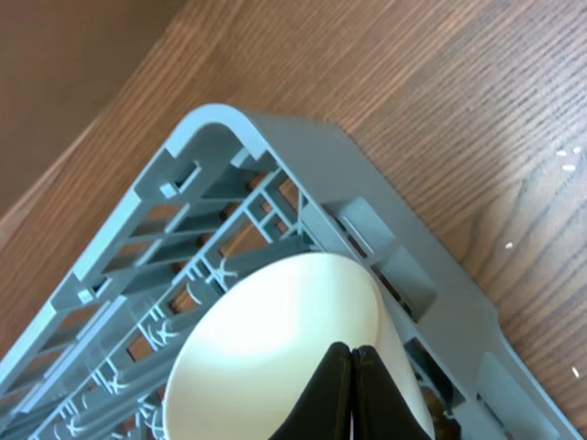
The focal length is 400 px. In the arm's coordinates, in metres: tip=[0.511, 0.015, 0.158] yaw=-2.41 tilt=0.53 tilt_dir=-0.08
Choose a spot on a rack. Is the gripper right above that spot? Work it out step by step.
Rack: pixel (443, 300)
Where the gripper would land: (433, 273)
Error right in the picture ≈ 0.007 m
Error up in the picture ≈ -0.010 m
Picture right, in the arm's axes = (cos(yaw), sin(yaw)) = (cos(-2.41), sin(-2.41)) = (-0.744, -0.668)
Picture up, in the arm's axes = (-sin(yaw), cos(yaw)) = (0.668, -0.744)
Move = error right · picture right + error up · picture up = 0.007 · (-0.744, -0.668) + (-0.010) · (0.668, -0.744) = (-0.012, 0.003) m
New position = tip + move = (0.511, 0.015) + (-0.012, 0.003) = (0.499, 0.018) m
Length of the move = √((-0.012)² + 0.003²) = 0.012 m
Lined up (within 0.02 m)? 0.012 < 0.02, so yes
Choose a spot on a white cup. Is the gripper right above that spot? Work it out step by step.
White cup: pixel (272, 336)
Where the gripper would land: (433, 273)
Error right in the picture ≈ -0.052 m
Error up in the picture ≈ -0.018 m
Picture right, in the arm's axes = (cos(yaw), sin(yaw)) = (cos(-2.41), sin(-2.41)) = (-0.744, -0.668)
Picture up, in the arm's axes = (-sin(yaw), cos(yaw)) = (0.668, -0.744)
Move = error right · picture right + error up · picture up = -0.052 · (-0.744, -0.668) + (-0.018) · (0.668, -0.744) = (0.027, 0.048) m
New position = tip + move = (0.511, 0.015) + (0.027, 0.048) = (0.538, 0.063) m
Length of the move = √(0.027² + 0.048²) = 0.055 m
Lined up (within 0.02 m)? 0.055 ≥ 0.02, so no
